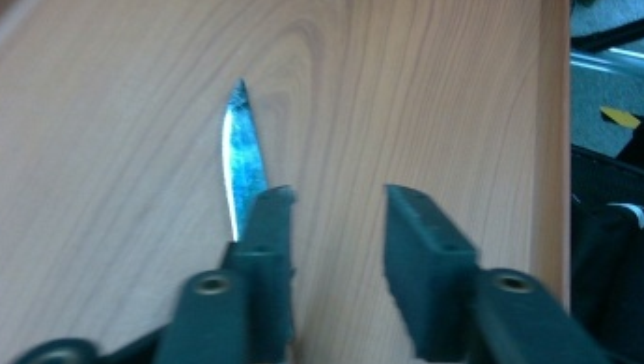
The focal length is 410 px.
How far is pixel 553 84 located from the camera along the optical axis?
19.4cm

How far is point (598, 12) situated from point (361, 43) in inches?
48.43

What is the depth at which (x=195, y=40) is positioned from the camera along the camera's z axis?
0.649 feet

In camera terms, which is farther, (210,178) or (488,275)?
(210,178)

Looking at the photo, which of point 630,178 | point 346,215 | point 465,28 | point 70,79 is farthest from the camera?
point 630,178

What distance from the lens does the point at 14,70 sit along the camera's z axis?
182 millimetres

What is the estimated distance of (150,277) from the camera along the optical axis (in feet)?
0.47

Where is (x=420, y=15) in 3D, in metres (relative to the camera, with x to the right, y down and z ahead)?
(0.052, -0.087, 0.216)

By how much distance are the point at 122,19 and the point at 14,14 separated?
0.05 meters

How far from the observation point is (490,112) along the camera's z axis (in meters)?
0.19

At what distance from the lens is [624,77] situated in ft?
3.47

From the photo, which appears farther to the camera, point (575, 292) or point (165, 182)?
point (575, 292)

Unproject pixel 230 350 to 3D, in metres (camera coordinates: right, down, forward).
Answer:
(-0.013, 0.023, 0.055)

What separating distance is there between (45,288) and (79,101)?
0.273 feet

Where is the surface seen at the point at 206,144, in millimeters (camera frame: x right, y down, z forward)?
(-49, -16, 171)

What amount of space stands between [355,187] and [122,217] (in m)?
0.09

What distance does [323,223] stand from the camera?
159mm

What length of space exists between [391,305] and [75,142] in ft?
0.47

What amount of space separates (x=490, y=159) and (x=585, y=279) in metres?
0.12

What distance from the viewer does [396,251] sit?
95 mm

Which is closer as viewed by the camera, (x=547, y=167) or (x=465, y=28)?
(x=547, y=167)

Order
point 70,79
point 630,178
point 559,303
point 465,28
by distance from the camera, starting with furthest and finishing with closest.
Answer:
point 630,178
point 465,28
point 70,79
point 559,303

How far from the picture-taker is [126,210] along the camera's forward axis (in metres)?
0.15
